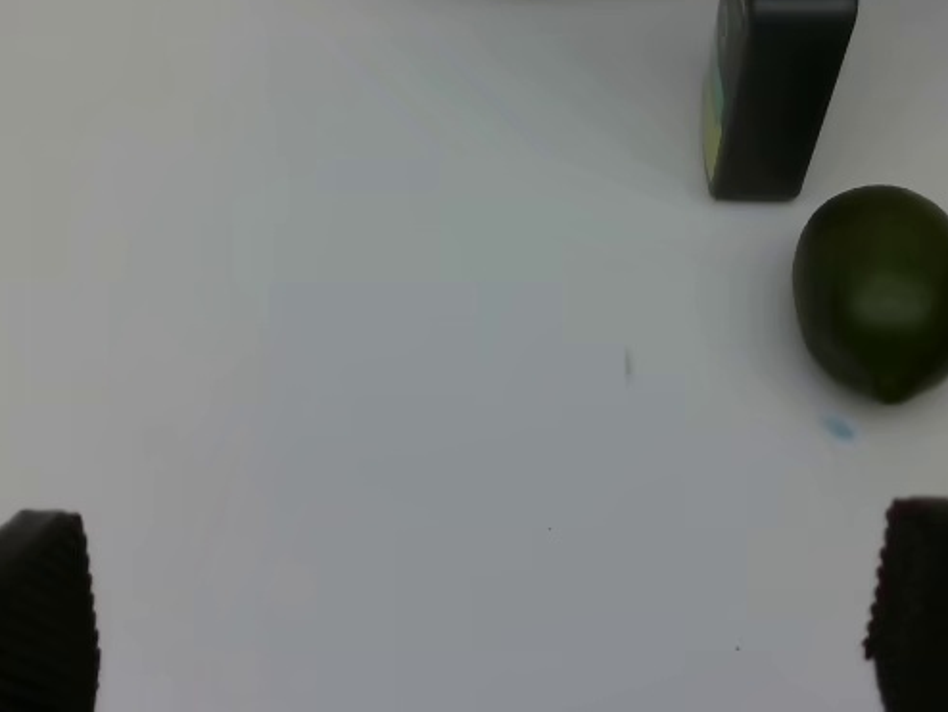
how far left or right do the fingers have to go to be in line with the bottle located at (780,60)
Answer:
106 millimetres right
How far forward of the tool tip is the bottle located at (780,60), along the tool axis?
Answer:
273 millimetres
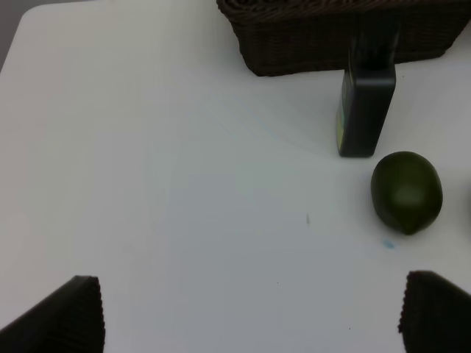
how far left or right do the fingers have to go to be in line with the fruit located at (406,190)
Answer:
135 millimetres right
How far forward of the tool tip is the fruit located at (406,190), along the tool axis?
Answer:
233 millimetres
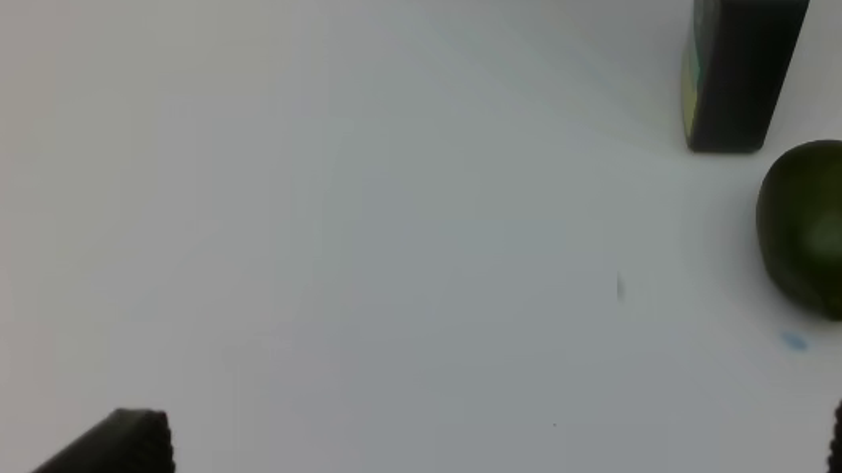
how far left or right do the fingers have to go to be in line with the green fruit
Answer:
134 millimetres right
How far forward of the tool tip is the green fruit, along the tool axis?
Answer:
232 millimetres
